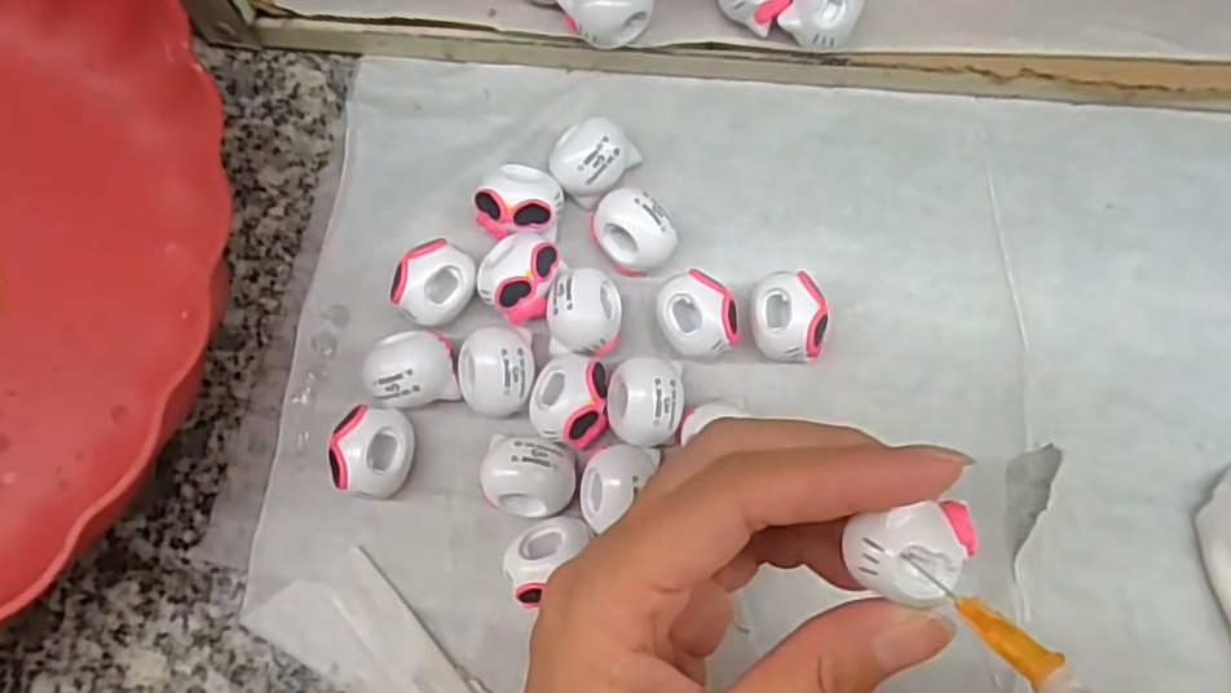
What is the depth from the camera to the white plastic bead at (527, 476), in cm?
21.9
